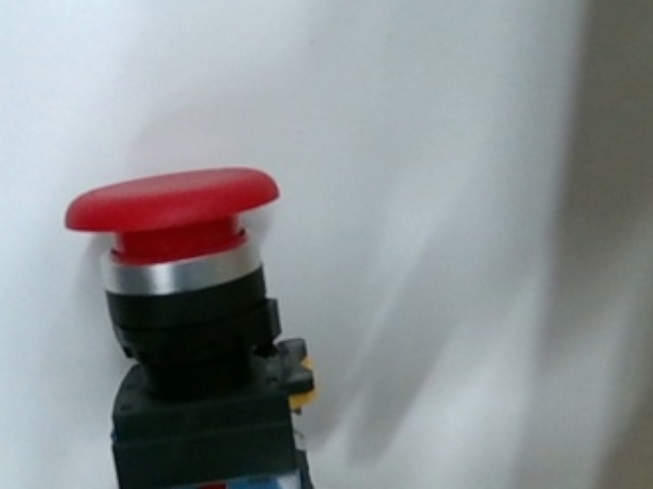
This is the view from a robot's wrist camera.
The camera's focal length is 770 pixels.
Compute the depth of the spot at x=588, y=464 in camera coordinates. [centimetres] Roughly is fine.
20 cm, roughly.
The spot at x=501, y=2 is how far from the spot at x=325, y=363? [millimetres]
roughly 89 mm
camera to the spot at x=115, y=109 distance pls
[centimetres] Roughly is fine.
I'd estimate 16 cm.
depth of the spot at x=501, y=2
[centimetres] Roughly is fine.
It's roughly 17 cm from the lens.
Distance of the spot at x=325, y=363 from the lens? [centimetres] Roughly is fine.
Somewhere near 18 cm.
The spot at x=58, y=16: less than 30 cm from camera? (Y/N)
Y
